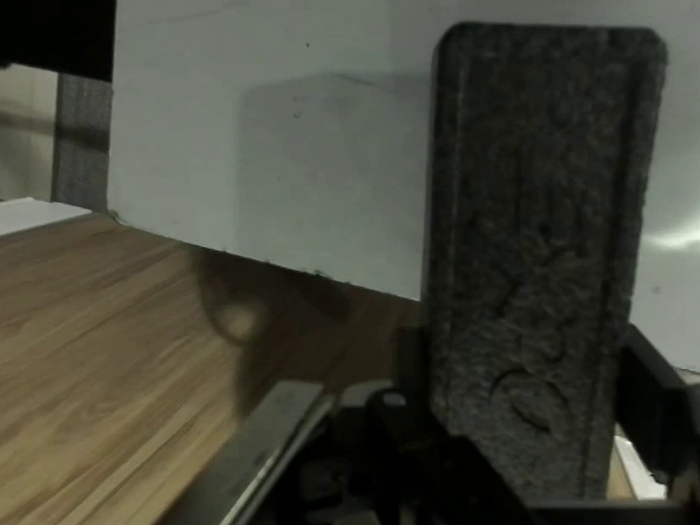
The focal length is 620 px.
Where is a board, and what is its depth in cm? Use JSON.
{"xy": [278, 116], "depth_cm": 22.4}
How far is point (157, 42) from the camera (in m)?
0.225
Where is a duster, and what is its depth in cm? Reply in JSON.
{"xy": [548, 200], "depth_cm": 15.0}
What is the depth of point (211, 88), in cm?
22.6
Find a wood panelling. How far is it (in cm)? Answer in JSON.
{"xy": [58, 386], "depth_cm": 68.2}
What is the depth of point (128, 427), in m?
0.639
